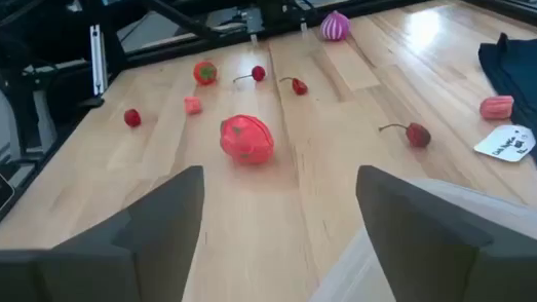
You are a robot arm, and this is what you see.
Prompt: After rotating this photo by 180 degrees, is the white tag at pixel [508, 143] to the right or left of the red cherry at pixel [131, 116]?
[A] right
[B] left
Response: B

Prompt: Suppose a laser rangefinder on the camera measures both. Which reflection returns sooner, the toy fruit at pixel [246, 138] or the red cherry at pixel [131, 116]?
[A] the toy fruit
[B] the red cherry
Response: A

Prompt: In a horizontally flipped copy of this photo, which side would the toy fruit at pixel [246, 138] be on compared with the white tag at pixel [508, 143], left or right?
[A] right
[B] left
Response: A

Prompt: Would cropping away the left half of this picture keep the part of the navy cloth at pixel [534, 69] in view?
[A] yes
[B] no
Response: A

